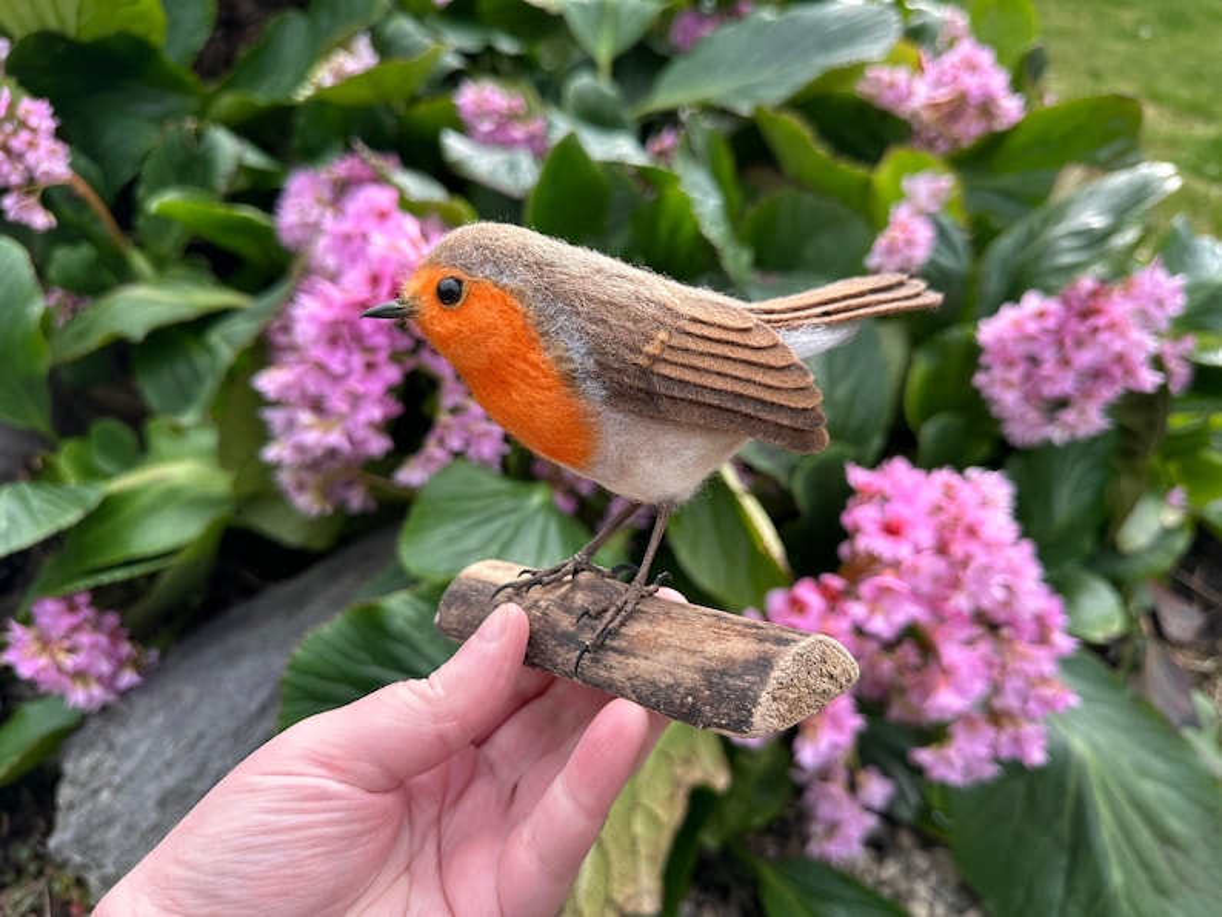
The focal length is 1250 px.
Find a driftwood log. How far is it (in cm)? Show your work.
Position in the image: (662, 653)
Opposite edges: (444, 597), (847, 690)
Size in the image = sqrt((847 - 444)**2 + (690 - 597)**2) = 414 px
Physical size ~ 10.5 cm
Distance from the camera = focal length * physical size / size in the image = 1250 * 10.5 / 414 = 31.7 cm
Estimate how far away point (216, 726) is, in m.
0.439
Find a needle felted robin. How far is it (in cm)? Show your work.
Position in the image: (628, 366)
Opposite edges: (365, 316), (818, 399)
Size in the image = sqrt((818 - 365)**2 + (399 - 316)**2) = 461 px
Physical size ~ 11.2 cm
Distance from the camera = focal length * physical size / size in the image = 1250 * 11.2 / 461 = 30.4 cm
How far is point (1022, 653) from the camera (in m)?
0.399
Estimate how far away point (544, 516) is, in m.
0.432
